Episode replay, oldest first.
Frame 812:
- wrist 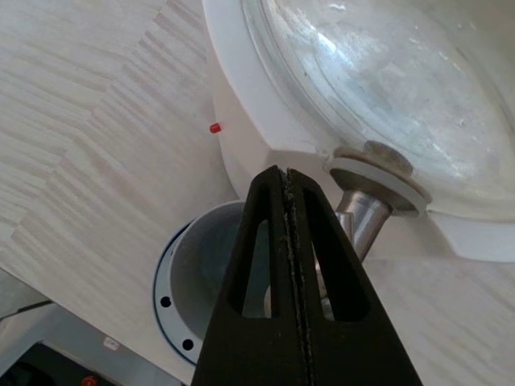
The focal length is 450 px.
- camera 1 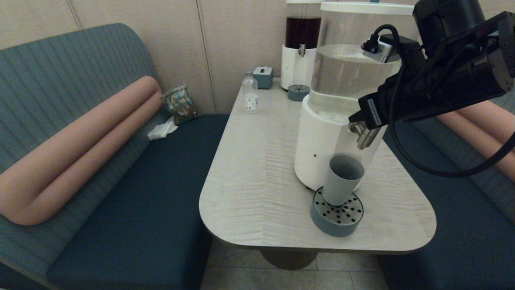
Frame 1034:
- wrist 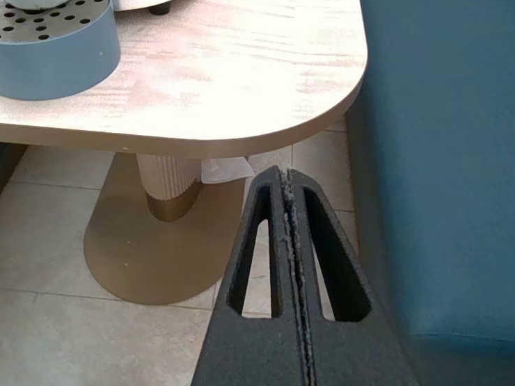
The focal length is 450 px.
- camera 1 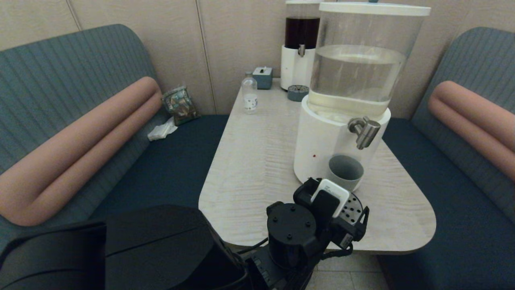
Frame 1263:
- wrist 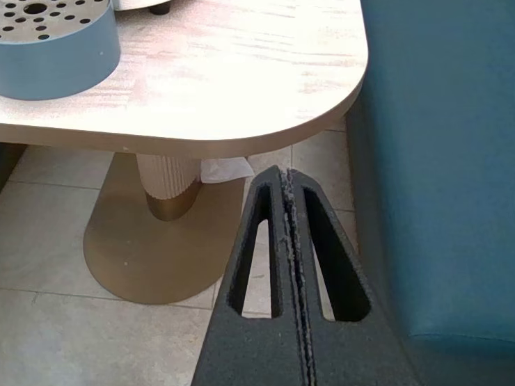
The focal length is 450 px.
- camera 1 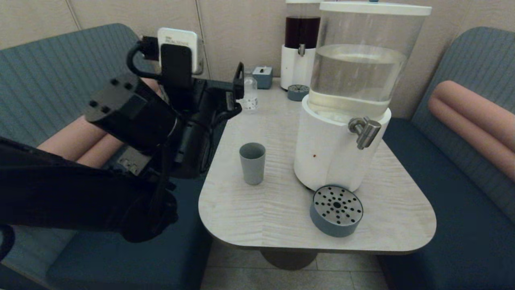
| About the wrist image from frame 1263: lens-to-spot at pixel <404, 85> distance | 34.5 inches |
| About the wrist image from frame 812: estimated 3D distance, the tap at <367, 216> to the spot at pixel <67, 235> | 11.8 inches |
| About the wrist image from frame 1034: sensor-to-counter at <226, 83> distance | 14.6 inches |
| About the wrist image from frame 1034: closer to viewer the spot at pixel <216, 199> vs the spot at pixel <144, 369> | the spot at pixel <144, 369> |
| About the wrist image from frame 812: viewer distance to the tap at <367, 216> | 5.6 inches |
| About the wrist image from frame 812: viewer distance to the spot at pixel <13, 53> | 15.3 inches |
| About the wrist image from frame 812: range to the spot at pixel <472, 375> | 14.1 inches |
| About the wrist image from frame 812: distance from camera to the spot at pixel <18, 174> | 14.7 inches |
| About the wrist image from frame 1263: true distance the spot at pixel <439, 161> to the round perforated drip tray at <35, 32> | 24.7 inches |
